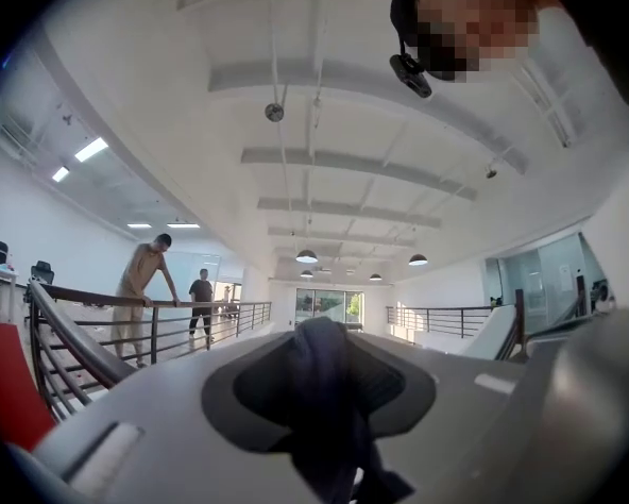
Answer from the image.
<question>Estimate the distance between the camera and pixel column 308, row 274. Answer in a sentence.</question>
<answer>Pixel column 308, row 274 lies at roughly 587 cm from the camera.</answer>
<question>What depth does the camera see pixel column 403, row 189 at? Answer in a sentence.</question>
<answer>Pixel column 403, row 189 sits 317 cm from the camera.</answer>
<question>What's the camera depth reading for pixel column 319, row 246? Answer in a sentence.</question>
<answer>Pixel column 319, row 246 is at a depth of 609 cm.</answer>
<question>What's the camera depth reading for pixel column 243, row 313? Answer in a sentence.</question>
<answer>The image puts pixel column 243, row 313 at a depth of 396 cm.</answer>
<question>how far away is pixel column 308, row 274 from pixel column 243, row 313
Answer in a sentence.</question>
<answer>From pixel column 243, row 313 to pixel column 308, row 274 it is 268 cm.</answer>
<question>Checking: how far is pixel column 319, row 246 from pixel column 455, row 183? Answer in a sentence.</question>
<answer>The distance from pixel column 319, row 246 to pixel column 455, row 183 is 467 cm.</answer>
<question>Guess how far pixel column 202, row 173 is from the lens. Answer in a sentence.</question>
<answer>Pixel column 202, row 173 lies at roughly 176 cm from the camera.</answer>
